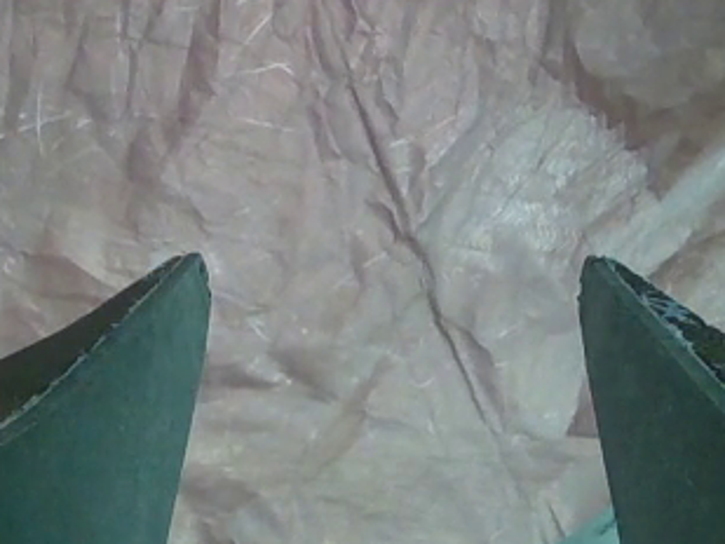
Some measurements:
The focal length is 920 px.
The spot at pixel (x=301, y=479) and the spot at pixel (x=247, y=71): which one is nearer to the camera?
spot at pixel (x=247, y=71)
The spot at pixel (x=80, y=109) and the spot at pixel (x=322, y=170): which one is nearer to the camera?
spot at pixel (x=80, y=109)
The spot at pixel (x=57, y=228) and the spot at pixel (x=522, y=486): which one is nearer to the camera?
spot at pixel (x=57, y=228)
